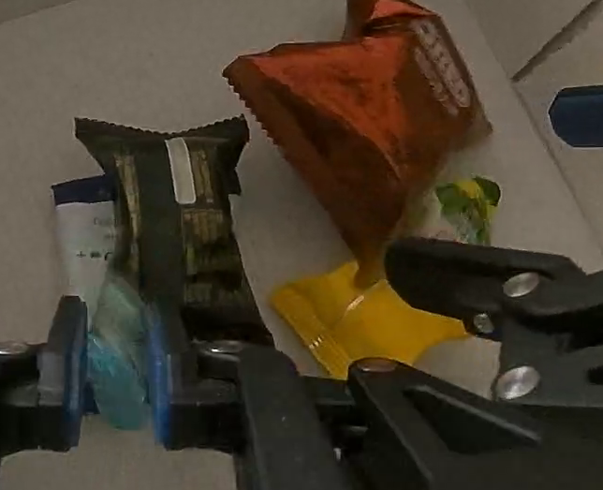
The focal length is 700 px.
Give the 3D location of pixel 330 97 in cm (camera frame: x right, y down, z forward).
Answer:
(1.0, -4.7, 22.4)

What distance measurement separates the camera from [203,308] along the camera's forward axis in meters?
0.201

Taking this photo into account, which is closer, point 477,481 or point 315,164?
point 477,481

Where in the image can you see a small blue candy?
(118,361)

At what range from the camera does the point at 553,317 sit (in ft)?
0.402

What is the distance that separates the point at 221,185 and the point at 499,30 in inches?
6.51

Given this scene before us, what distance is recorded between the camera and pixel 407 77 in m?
0.229

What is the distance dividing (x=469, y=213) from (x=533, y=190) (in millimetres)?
50

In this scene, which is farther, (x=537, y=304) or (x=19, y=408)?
(x=537, y=304)

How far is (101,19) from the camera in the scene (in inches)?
10.07

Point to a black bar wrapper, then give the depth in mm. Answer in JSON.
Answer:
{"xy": [171, 205], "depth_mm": 200}

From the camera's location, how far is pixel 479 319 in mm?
146

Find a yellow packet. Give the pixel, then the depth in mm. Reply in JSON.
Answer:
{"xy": [359, 319], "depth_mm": 238}

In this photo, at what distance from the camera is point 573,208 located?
30.3cm

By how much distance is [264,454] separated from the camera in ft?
0.254

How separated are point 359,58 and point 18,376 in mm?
162

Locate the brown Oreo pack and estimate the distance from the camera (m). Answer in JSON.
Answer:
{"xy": [359, 122], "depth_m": 0.224}

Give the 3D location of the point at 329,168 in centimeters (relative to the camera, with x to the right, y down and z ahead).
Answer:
(0.9, -2.5, 23.1)

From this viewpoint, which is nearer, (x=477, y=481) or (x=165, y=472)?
(x=477, y=481)

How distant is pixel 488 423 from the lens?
88mm

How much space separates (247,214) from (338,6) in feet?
0.340
